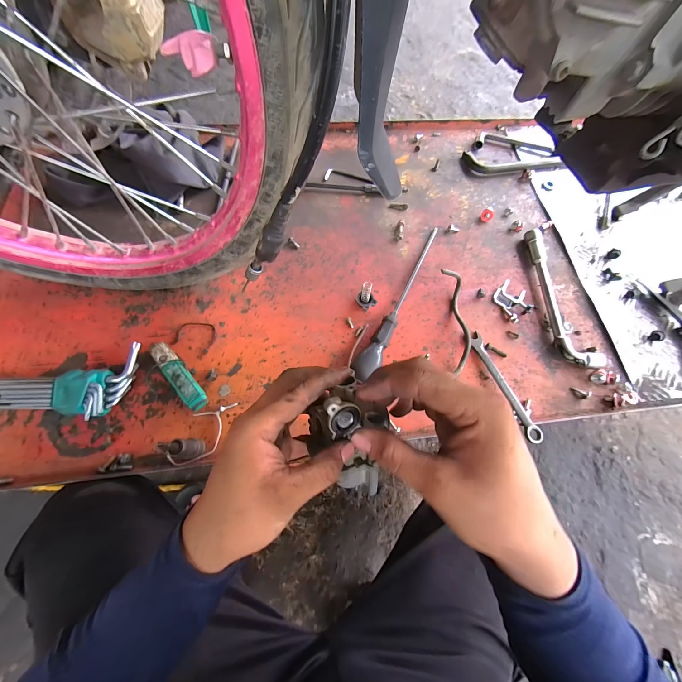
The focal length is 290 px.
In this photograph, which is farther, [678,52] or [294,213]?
[294,213]

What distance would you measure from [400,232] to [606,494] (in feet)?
2.806

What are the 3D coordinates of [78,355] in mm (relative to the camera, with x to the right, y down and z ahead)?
(-342, 19, 372)

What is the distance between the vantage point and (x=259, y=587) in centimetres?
62.0

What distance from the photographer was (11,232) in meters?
0.337

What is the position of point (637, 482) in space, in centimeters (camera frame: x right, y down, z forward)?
(76.2, 36.4, 73.5)

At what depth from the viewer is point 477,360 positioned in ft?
1.308

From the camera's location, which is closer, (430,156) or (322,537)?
(430,156)

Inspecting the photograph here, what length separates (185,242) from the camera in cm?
35.0

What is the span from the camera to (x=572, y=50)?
16.9 centimetres

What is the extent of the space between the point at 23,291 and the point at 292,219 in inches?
15.46

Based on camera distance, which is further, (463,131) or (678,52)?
(463,131)

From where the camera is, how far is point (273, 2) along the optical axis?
0.156 m

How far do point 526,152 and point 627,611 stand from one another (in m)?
1.028

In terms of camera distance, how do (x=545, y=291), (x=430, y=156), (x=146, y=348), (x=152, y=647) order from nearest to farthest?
(x=152, y=647)
(x=146, y=348)
(x=545, y=291)
(x=430, y=156)

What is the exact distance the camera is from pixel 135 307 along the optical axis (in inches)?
15.84

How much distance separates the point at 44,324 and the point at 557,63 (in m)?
0.588

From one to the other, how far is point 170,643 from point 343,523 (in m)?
0.543

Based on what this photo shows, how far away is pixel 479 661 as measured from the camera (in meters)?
0.359

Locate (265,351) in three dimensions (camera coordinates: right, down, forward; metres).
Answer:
(-0.103, 0.014, 0.390)

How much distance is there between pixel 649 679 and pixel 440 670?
25.3 centimetres

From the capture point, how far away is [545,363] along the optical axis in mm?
402

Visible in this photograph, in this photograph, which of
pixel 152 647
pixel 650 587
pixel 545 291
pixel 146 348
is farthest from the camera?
pixel 650 587
